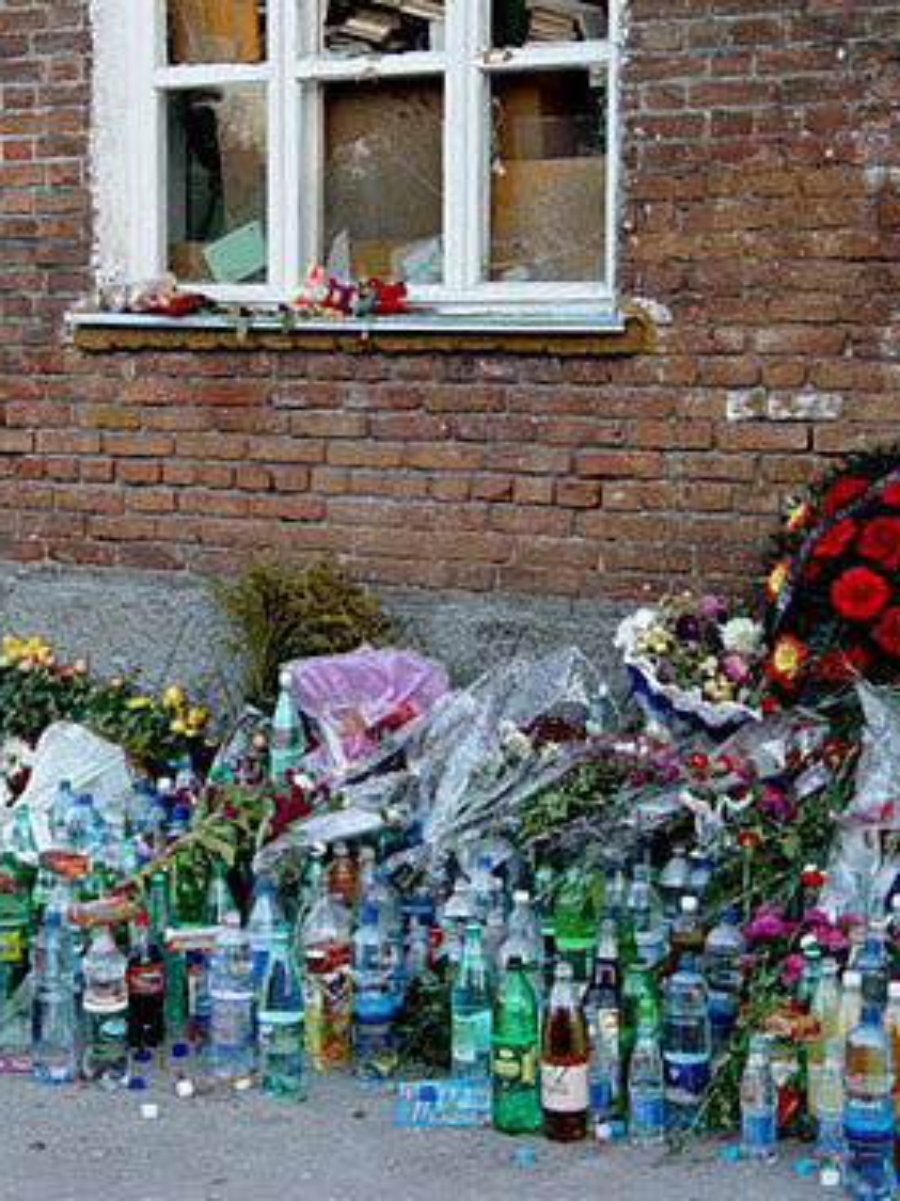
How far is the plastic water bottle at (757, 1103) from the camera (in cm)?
480.9
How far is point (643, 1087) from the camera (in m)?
4.953
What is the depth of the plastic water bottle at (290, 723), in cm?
695.7
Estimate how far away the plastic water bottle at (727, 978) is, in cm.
519.9
